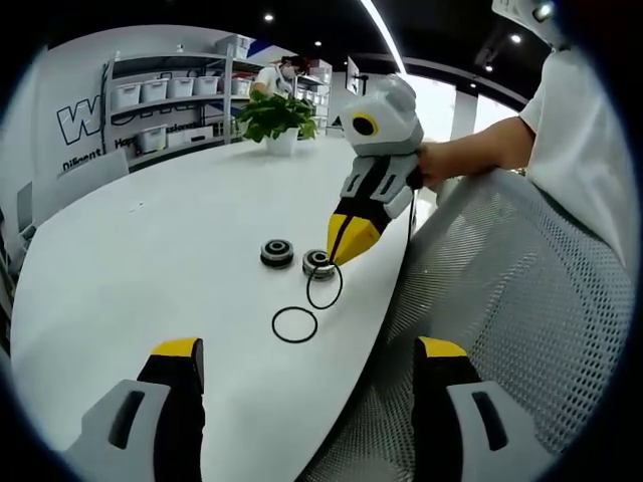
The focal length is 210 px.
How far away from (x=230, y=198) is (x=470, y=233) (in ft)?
1.486

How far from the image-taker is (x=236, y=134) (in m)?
2.361

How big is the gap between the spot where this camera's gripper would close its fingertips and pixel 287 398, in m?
0.072

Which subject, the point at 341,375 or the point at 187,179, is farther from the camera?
the point at 187,179

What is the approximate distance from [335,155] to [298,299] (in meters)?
0.901

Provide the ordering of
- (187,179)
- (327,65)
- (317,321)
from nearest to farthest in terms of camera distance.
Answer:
(317,321), (187,179), (327,65)

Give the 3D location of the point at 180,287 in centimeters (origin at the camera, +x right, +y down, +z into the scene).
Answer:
(-16.7, 5.2, 21.6)

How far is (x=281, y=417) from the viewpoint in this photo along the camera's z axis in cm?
12.1

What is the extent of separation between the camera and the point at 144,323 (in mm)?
163

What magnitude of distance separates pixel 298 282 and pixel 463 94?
6.363 meters

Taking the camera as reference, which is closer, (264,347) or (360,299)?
(264,347)

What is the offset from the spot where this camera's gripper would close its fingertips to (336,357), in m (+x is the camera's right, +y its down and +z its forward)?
(0.013, 0.043, 0.056)

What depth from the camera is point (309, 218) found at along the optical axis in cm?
38.4

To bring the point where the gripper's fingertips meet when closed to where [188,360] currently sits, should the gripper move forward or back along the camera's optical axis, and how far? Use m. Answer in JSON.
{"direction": "back", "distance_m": 0.041}

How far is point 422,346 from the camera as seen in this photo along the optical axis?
0.090m

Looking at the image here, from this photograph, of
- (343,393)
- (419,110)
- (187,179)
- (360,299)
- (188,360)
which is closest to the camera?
(188,360)

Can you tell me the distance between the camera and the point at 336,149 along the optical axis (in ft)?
3.767

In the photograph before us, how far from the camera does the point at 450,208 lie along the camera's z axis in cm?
27.8

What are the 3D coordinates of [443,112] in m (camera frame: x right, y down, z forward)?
(3.251, -3.406, 3.978)

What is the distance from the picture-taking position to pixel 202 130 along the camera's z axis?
6.788 feet

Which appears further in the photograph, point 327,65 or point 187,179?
point 327,65

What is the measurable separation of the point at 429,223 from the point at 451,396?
0.319 m

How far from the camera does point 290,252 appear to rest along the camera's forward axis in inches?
10.50

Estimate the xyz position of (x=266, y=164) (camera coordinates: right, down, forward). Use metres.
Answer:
(-0.184, -0.293, 0.717)

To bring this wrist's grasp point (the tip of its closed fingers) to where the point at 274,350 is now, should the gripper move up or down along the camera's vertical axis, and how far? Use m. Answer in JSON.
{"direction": "down", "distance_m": 0.037}

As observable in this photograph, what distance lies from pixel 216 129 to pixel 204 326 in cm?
302.8

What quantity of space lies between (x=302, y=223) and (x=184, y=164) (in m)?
0.757
